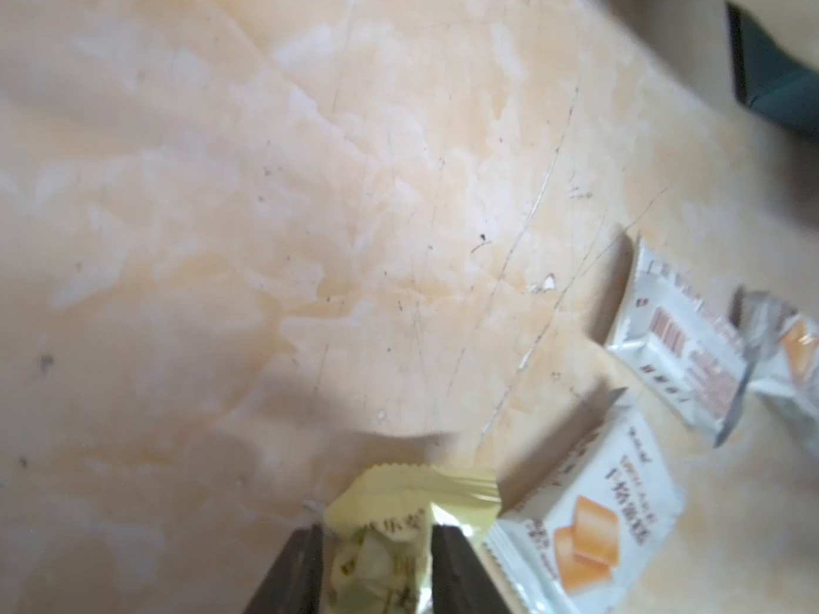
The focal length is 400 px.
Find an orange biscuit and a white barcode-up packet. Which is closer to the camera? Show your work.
Orange biscuit: pixel (593, 520), depth: about 13.8 cm
White barcode-up packet: pixel (671, 338), depth: about 16.4 cm
Depths: 13.8 < 16.4
Closer: orange biscuit
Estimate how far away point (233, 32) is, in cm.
12.4
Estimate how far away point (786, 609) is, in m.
0.201
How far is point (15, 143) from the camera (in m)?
0.100
